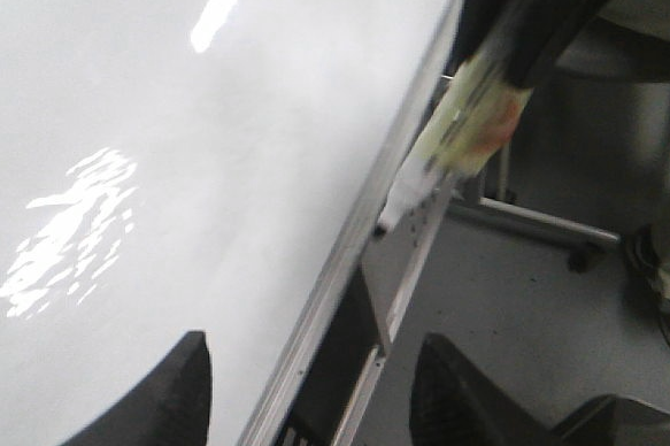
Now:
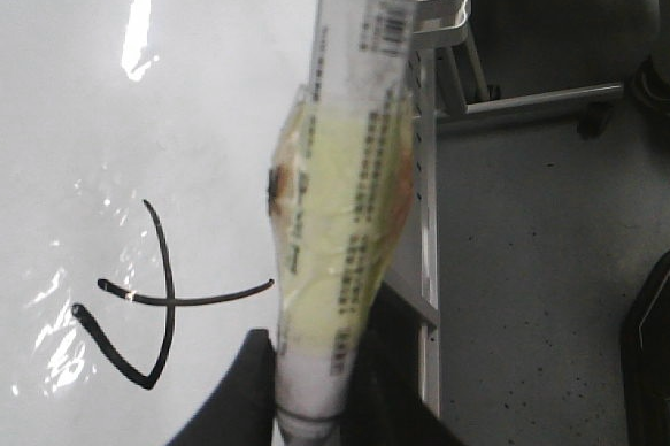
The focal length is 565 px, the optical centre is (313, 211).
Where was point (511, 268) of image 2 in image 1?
[464, 352]
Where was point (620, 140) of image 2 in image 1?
[599, 284]
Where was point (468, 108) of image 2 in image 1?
[482, 200]
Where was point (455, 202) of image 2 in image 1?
[439, 277]
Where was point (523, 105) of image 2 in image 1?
[530, 219]
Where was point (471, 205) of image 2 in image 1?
[452, 284]
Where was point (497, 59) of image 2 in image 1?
[524, 172]
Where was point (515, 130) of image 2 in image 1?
[515, 238]
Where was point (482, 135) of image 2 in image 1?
[485, 229]
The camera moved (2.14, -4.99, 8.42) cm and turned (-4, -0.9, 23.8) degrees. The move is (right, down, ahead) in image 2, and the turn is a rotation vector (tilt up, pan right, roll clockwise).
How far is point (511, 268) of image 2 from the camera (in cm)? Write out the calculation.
Same point in image 1: (464, 352)
Lens distortion: small
With the camera's turn undone = (464, 352) rotated by (4, 0.9, -23.8) degrees = (508, 239)
Parallax in y = 239 - 268 = -29 px
Pixels from centre = 239 - 211 = 28 px
Depth = (focal length · move down - pixels from centre · move ahead) / parallax = (565 · (-4.99) - 28 · 8.42) / (-29) = (-2819.35 - 235.76) / (-29) = -3055.11 / (-29) = 105.3 cm
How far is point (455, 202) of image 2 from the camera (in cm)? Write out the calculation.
Same point in image 1: (439, 277)
Lens distortion: small
With the camera's turn undone = (439, 277) rotated by (4, 0.9, -23.8) degrees = (456, 180)
Parallax in y = 180 - 202 = -22 px
Pixels from centre = 180 - 211 = -31 px
Depth = (focal length · move down - pixels from centre · move ahead) / parallax = (565 · (-4.99) - (-31) · 8.42) / (-22) = (-2819.35 - (-261.02)) / (-22) = -2558.33 / (-22) = 116.3 cm
